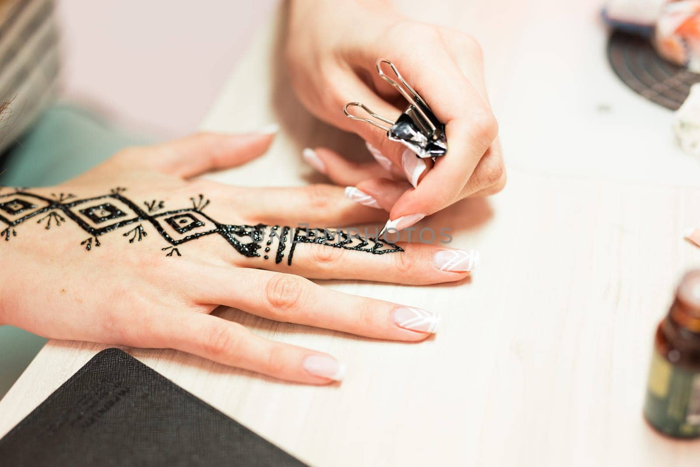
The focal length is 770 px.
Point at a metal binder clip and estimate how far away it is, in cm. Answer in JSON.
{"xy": [409, 121], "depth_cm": 28.8}
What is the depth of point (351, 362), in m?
0.282
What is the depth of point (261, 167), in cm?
36.5
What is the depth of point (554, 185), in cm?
32.9
